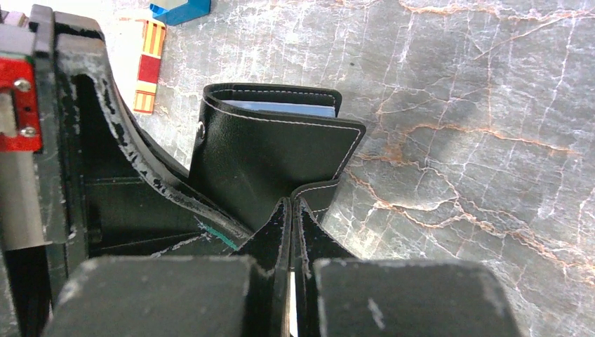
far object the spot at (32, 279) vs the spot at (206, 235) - The spot at (206, 235)
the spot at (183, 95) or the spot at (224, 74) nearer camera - The spot at (224, 74)
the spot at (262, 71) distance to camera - 216 millimetres
